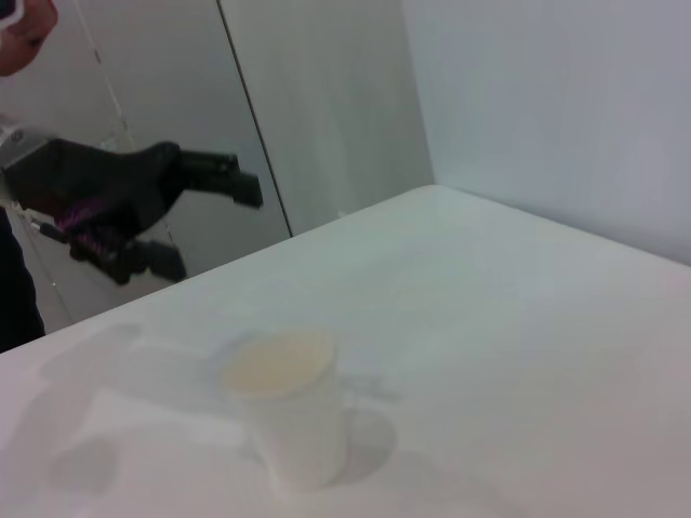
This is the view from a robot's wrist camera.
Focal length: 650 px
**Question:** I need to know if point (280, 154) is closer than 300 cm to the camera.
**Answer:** yes

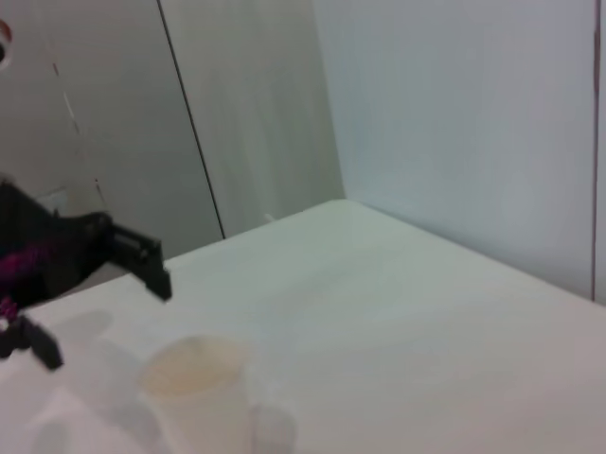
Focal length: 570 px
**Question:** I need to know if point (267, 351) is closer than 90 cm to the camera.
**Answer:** yes

